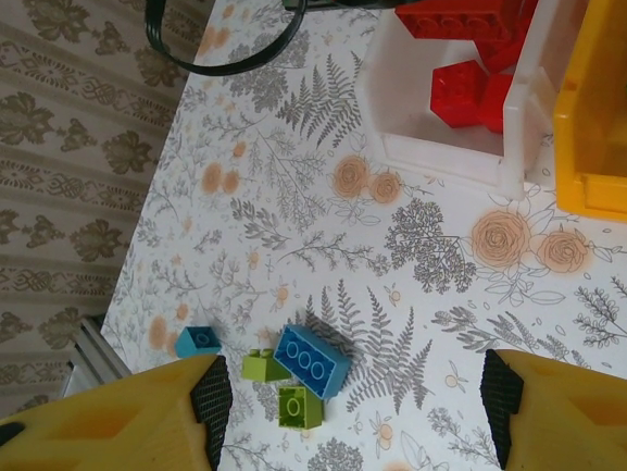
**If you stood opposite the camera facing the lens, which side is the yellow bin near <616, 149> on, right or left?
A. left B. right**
A

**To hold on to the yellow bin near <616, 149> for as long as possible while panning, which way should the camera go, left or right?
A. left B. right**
B

